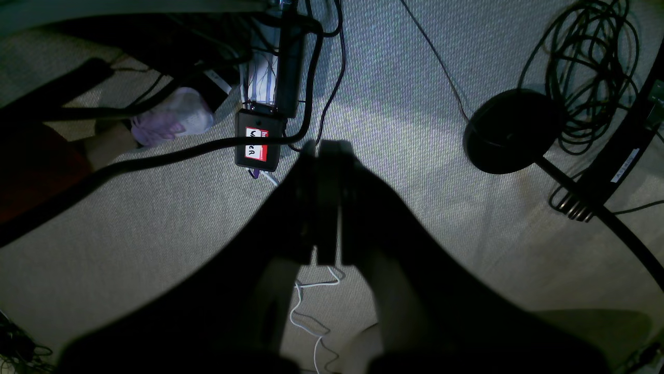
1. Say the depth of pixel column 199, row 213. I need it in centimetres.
55.6 cm.
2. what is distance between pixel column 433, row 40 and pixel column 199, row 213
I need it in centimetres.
50.8 cm.
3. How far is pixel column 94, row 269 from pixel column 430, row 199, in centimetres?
75.6 cm.
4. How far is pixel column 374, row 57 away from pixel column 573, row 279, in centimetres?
80.7 cm.
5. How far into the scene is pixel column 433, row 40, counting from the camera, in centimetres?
41.9 cm.
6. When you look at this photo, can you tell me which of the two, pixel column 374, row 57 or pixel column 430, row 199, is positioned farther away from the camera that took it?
Pixel column 430, row 199.
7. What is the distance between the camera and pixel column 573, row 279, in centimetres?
76.3 cm.
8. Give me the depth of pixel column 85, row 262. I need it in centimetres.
61.7 cm.
